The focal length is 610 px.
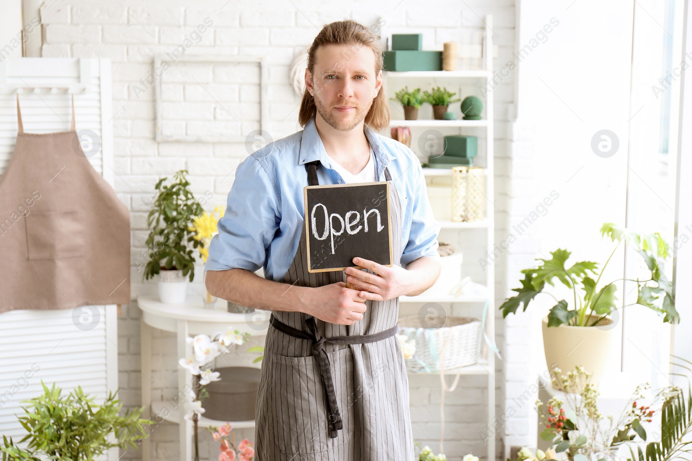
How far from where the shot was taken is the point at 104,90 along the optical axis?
2660 mm

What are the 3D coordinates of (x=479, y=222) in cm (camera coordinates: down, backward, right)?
(-4, -285, 62)

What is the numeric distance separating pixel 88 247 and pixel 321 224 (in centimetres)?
178

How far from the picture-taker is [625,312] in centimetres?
287

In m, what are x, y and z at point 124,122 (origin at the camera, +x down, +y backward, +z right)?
(-0.53, -3.00, -1.08)

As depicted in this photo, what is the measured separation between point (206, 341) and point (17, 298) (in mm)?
866

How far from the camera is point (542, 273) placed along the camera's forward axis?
246 centimetres

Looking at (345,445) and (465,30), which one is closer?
(345,445)

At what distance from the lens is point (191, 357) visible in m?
2.45

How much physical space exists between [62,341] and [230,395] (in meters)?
0.77

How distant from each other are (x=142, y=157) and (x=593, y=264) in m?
2.13

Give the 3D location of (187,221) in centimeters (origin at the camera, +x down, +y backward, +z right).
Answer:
(-4, -278, -72)

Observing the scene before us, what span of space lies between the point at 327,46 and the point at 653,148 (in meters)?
1.86

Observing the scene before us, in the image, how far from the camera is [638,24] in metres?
2.79

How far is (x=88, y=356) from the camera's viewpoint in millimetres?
2709

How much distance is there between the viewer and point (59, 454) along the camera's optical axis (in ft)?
7.66

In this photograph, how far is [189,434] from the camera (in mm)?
2754

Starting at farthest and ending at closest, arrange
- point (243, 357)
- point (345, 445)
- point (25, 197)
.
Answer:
point (243, 357) > point (25, 197) > point (345, 445)

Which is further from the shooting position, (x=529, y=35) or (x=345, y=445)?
(x=529, y=35)

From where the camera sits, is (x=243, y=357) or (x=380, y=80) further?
(x=243, y=357)

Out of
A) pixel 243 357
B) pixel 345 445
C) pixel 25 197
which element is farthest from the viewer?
pixel 243 357

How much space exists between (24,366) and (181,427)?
72 cm

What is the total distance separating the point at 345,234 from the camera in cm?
133
